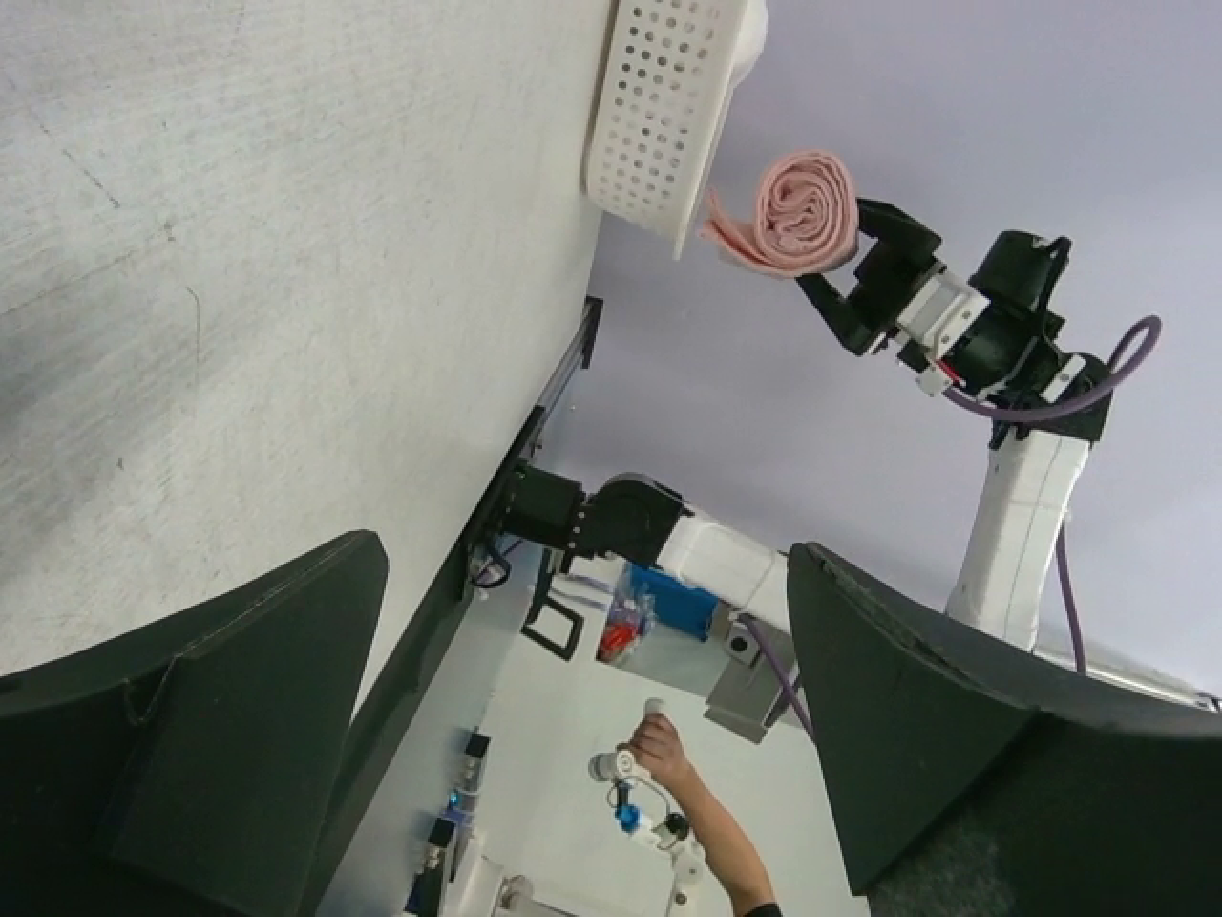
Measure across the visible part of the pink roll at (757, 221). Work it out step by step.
Physical span ≈ 10.3 cm
Edge pixels: (703, 232), (855, 203)
Span in pixels = √((855 - 703)² + (232 - 203)²) = 155 px
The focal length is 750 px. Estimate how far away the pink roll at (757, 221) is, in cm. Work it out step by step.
Distance = focal length × physical span / span in pixels = 750 × 10.3 / 155 = 49.8 cm
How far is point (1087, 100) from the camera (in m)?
0.63
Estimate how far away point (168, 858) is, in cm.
7.9
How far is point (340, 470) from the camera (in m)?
0.29
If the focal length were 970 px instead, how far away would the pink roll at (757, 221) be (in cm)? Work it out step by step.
Distance = focal length × physical span / span in pixels = 970 × 10.3 / 155 = 64.5 cm
